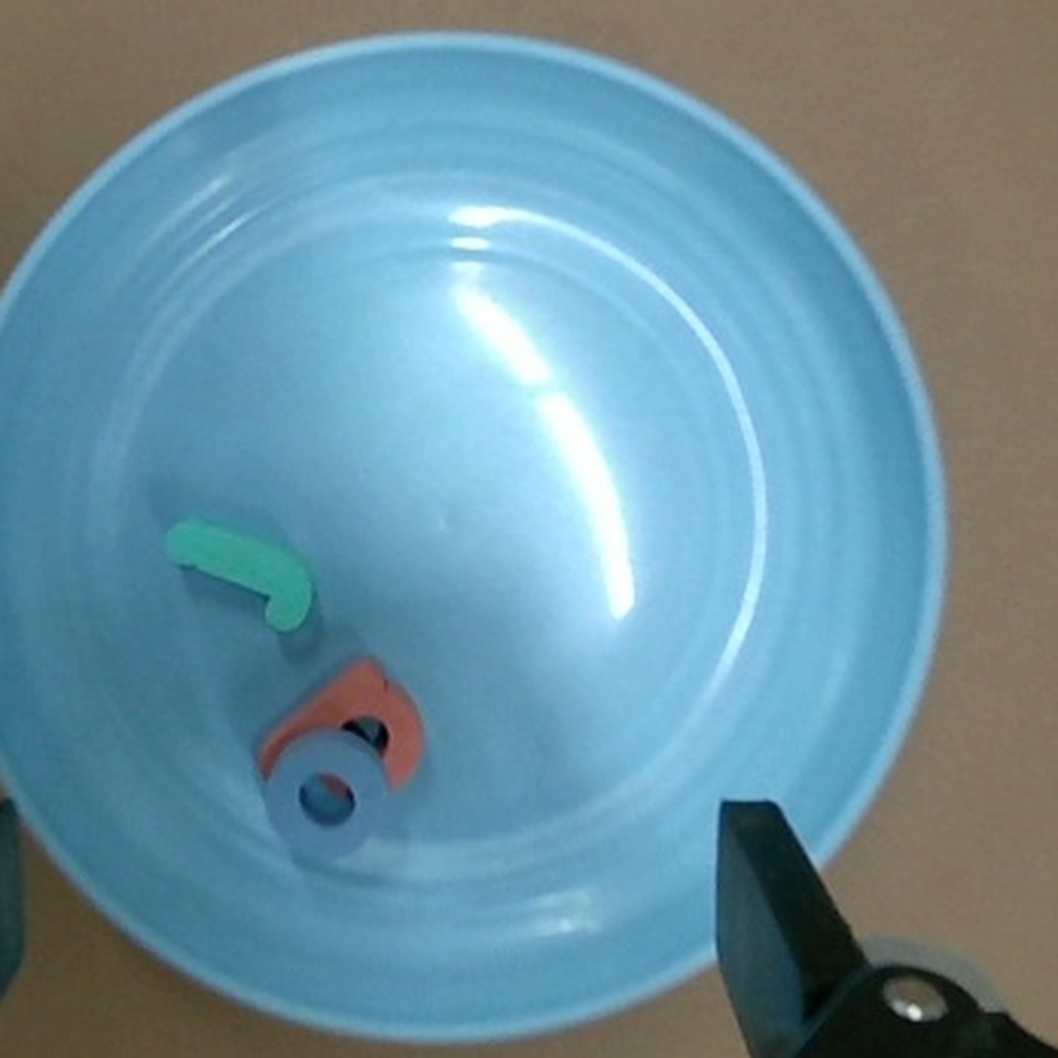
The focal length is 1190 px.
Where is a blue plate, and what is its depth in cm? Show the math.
Location: (458, 315)
Opposite edges: (86, 891), (795, 181)
Apparent size = √((795 - 86)² + (891 - 181)²) = 1003 px
Physical size ≈ 19.9 cm
Depth = focal length · physical size / apparent size = 1190 · 19.9 / 1003 = 23.6 cm
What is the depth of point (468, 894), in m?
0.249
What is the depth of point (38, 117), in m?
0.259
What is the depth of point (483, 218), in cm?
25.7
